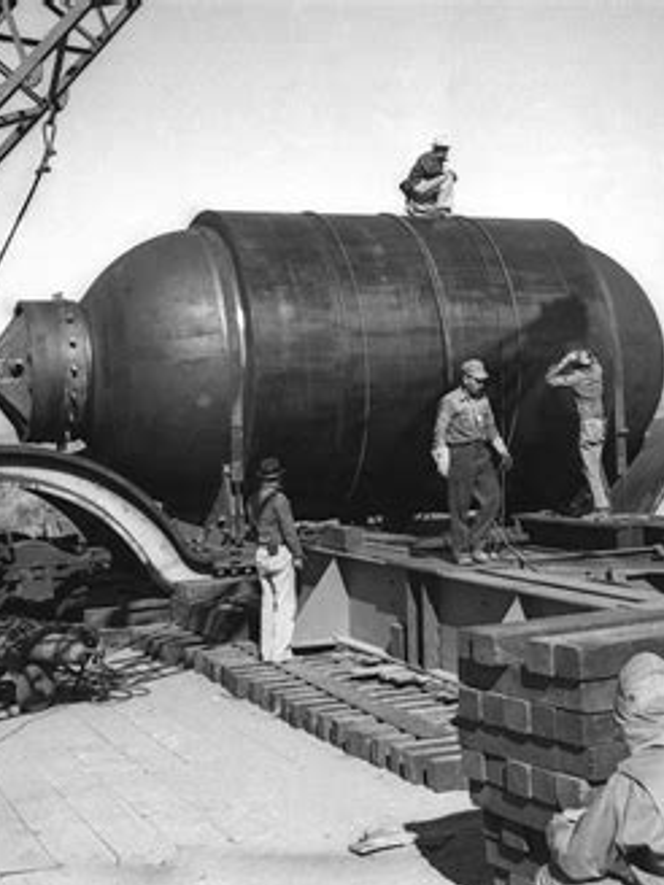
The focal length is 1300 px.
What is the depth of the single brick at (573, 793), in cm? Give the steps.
Opposite edges: (554, 791), (593, 791)
Real span ~ 14.5 cm
Span in the image = 593 - 554 = 39 px
Distance from the camera = focal length * real span / span in the image = 1300 * 14.5 / 39 = 483.3 cm
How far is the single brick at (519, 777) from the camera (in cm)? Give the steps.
Opposite edges: (520, 761), (520, 797)
Real span ~ 14.1 cm
Span in the image = 797 - 761 = 36 px
Distance from the camera = focal length * real span / span in the image = 1300 * 14.1 / 36 = 509.2 cm
